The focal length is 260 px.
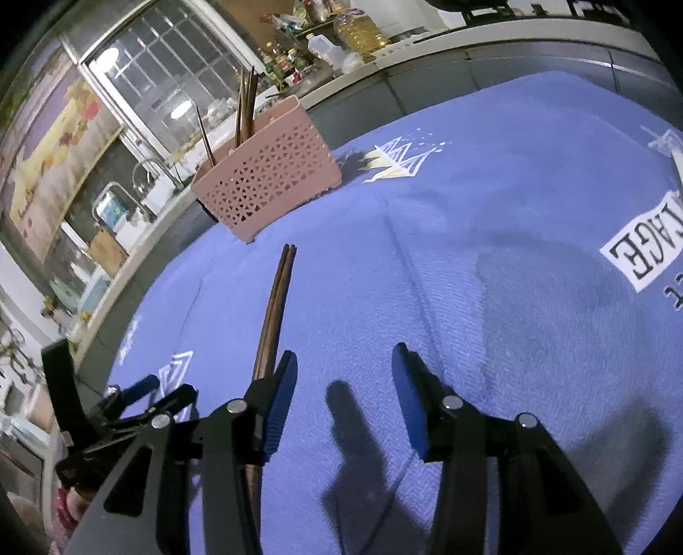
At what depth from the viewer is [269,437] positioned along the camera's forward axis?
0.071 meters

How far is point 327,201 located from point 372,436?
0.742 feet

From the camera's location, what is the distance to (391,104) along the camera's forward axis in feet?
2.432

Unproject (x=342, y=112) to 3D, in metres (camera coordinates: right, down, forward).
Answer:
(-0.004, -0.580, 0.708)

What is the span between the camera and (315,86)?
744 millimetres

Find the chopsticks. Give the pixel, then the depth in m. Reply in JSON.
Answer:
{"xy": [275, 303], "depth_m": 0.198}

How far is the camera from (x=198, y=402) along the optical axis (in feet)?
0.605

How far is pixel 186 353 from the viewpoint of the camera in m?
0.241

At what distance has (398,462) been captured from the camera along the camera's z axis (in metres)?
0.093

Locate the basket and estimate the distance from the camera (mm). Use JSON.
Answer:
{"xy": [269, 179], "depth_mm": 267}

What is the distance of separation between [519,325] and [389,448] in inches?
3.13

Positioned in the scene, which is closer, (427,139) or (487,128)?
(487,128)

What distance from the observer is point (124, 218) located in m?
0.961

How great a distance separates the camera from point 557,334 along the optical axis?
0.279 feet

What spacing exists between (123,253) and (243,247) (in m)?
1.266

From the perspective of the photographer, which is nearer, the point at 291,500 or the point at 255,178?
the point at 291,500

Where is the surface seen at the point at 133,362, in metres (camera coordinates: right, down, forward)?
(-0.367, 0.122, 0.337)

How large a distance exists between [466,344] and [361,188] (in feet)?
0.615

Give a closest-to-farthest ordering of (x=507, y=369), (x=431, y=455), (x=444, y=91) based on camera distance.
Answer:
(x=431, y=455) → (x=507, y=369) → (x=444, y=91)
